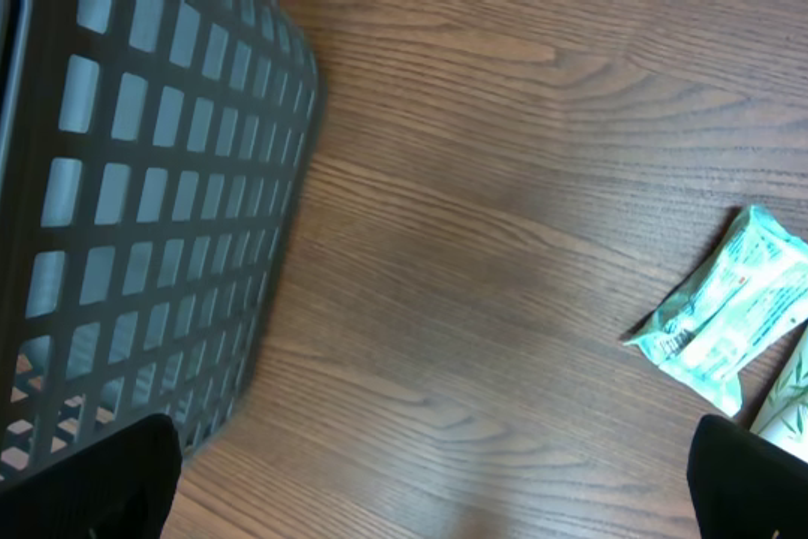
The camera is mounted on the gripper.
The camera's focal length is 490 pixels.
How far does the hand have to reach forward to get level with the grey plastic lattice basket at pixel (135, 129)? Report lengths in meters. 0.133
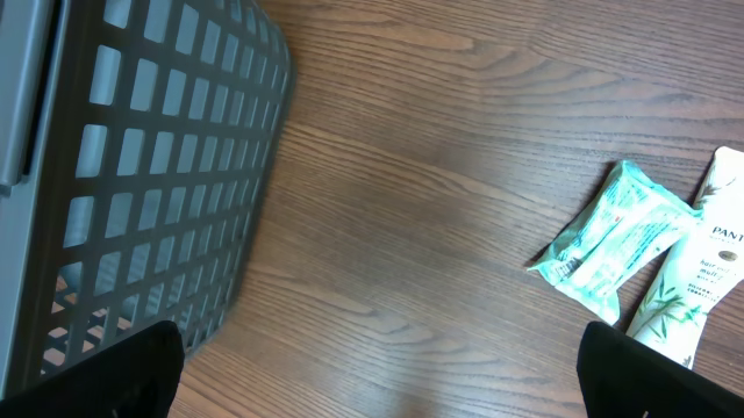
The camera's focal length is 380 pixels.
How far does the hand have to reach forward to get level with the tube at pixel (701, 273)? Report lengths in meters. 0.169
